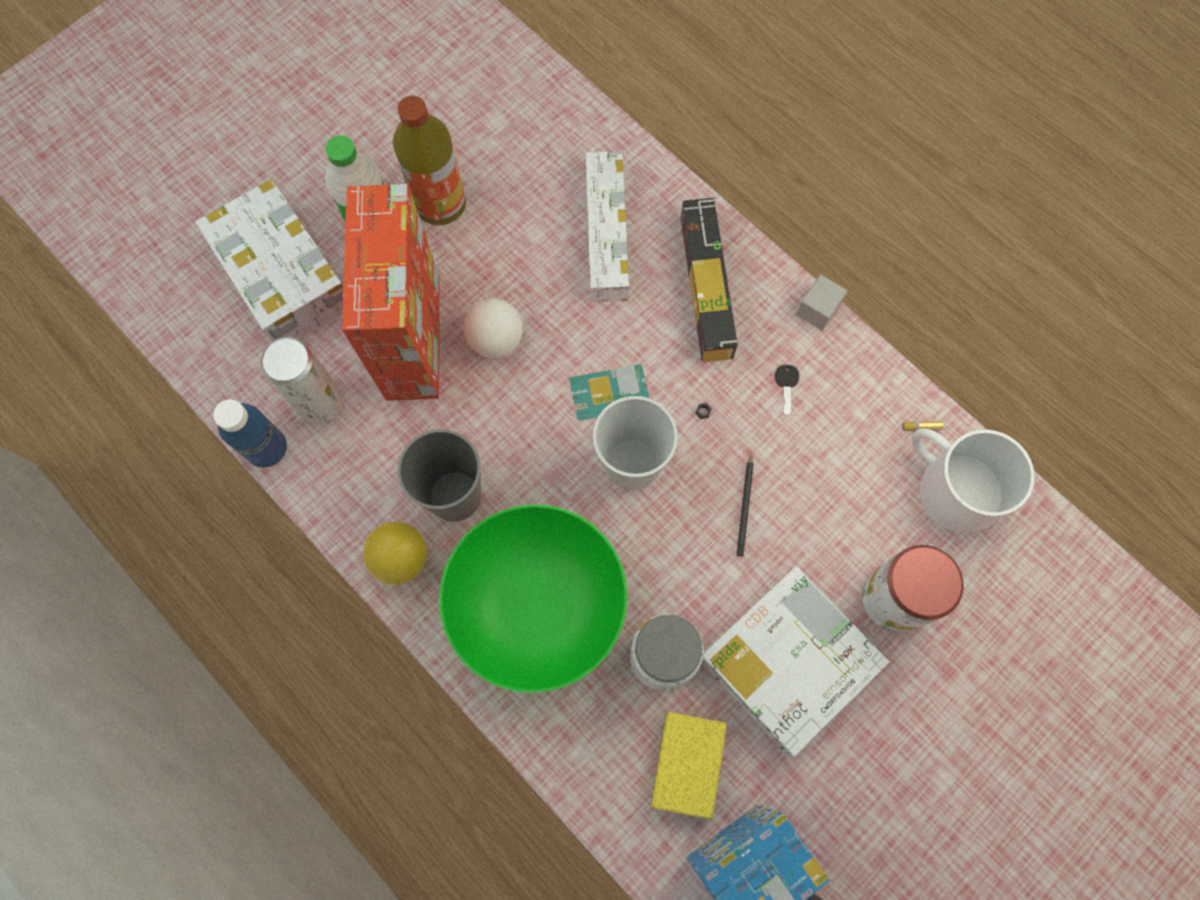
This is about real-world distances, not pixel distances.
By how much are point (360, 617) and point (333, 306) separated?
839 mm

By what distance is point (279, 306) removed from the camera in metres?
1.117

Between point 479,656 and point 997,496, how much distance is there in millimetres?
589

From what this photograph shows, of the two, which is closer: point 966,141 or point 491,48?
point 491,48

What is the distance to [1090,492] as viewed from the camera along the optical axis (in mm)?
1896

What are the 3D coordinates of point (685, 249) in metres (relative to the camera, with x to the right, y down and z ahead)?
(0.102, -0.238, 1.196)

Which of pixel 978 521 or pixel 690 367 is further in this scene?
pixel 690 367

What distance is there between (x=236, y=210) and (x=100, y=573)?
866 mm

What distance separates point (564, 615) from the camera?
1073 mm

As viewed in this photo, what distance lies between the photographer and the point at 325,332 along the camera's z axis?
1.175m

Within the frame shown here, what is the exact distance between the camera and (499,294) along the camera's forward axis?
1188 millimetres

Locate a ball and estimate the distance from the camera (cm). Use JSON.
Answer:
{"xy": [395, 553], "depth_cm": 103.2}

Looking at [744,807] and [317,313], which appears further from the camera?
[317,313]

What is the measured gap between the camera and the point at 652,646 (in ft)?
3.180

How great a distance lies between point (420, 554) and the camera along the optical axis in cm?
104.9

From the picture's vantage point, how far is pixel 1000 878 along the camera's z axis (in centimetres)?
99.8

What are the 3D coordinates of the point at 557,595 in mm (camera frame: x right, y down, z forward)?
(-46, 156, 1079)

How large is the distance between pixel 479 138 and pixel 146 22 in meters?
0.472
